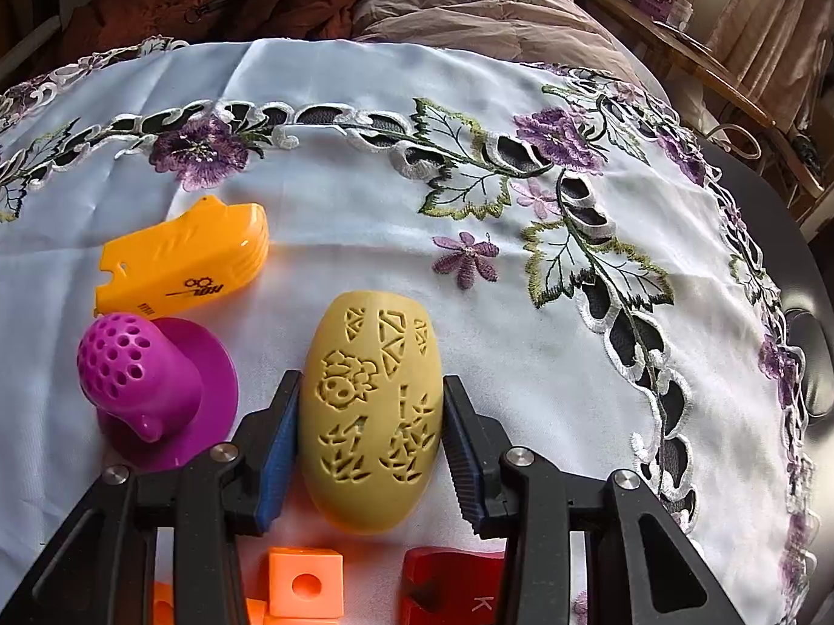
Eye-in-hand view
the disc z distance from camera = 0.084 m
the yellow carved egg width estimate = 0.041 m
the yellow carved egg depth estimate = 0.096 m
